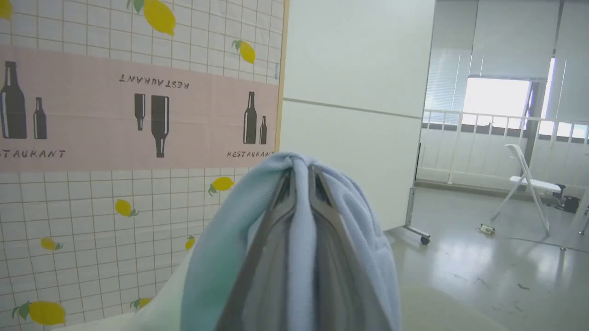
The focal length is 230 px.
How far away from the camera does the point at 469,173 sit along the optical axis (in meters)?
2.835

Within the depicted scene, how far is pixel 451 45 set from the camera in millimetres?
2998

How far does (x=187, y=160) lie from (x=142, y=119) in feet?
0.572

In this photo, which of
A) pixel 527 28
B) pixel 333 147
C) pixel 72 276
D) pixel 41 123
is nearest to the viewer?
pixel 41 123

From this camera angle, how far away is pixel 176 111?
70.0cm

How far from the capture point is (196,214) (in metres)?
0.771

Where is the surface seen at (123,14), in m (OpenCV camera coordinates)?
(-0.468, -0.398, 0.600)

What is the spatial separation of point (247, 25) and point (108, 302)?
102.0 cm

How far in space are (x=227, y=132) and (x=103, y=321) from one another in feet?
2.332

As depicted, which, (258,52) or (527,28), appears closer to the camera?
(258,52)

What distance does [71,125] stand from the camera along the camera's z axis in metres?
0.585

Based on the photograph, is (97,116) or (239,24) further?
(239,24)

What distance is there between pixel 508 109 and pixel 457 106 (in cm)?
64.0

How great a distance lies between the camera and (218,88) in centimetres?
75.0

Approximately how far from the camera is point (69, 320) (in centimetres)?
64.0

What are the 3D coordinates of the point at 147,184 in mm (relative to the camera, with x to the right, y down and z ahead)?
(-450, 83, 690)

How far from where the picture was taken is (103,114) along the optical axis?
61.4 centimetres
